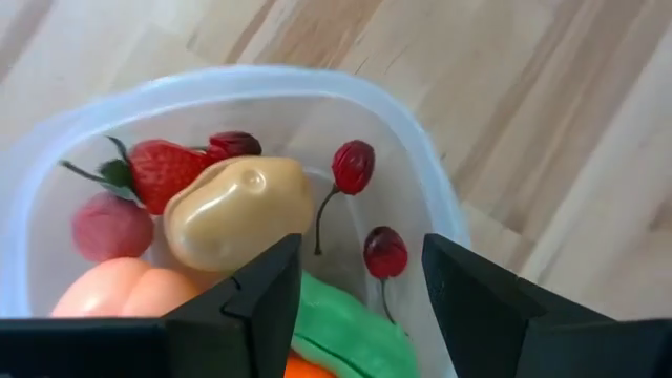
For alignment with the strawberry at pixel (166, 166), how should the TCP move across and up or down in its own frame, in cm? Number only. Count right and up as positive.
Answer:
(-7.6, 2.1)
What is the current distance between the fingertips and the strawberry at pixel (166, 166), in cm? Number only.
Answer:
8.3
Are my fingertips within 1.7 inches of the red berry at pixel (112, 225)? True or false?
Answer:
false
